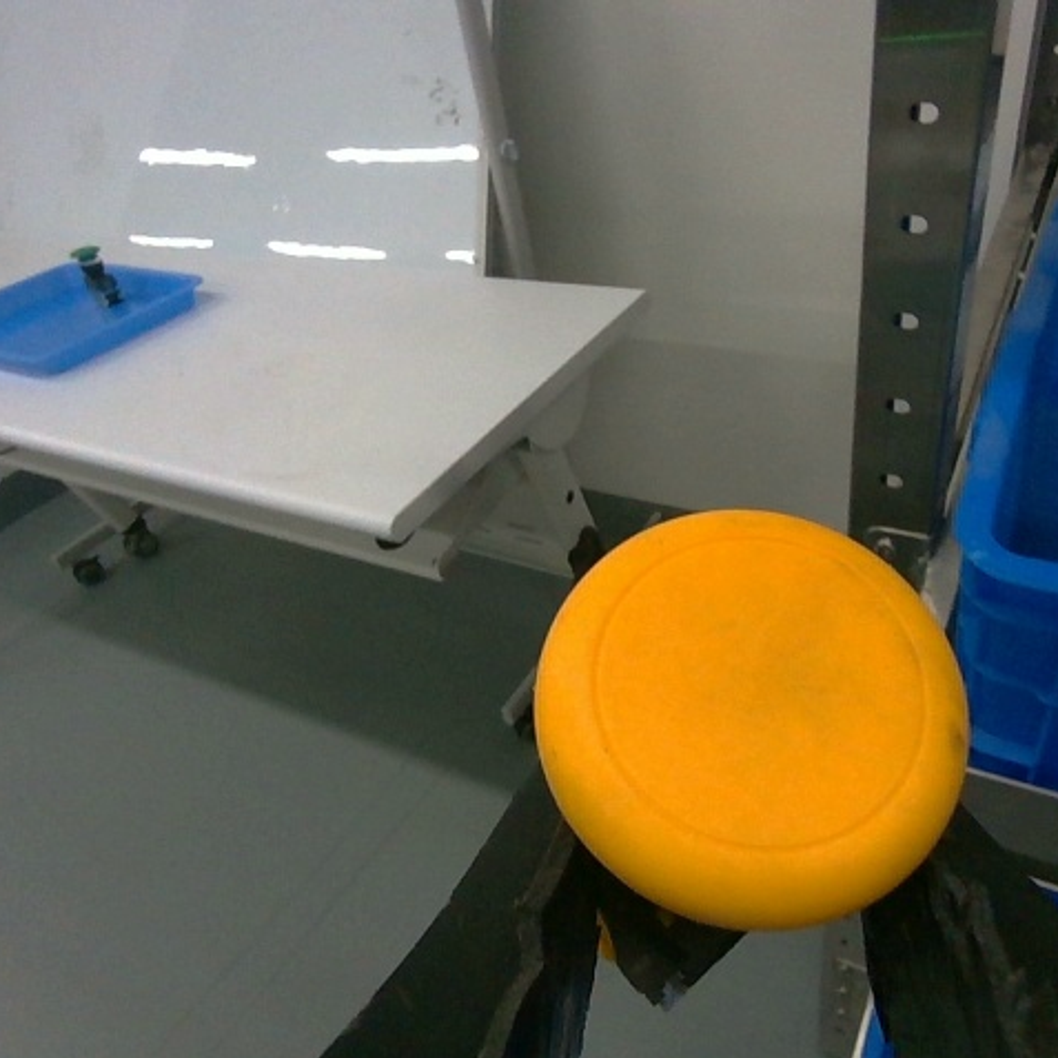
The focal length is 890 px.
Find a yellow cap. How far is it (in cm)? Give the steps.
Location: (753, 710)
Edge pixels: (535, 719), (965, 719)
Size in the image = 965 − 535 = 430 px
Actual size ≈ 3.7 cm
Distance = focal length × actual size ÷ size in the image = 890 × 3.7 ÷ 430 = 7.7 cm
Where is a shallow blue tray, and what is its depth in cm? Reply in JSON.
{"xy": [43, 322], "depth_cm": 120.7}
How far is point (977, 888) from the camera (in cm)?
7.1
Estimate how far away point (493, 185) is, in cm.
110.5
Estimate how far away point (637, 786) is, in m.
0.069
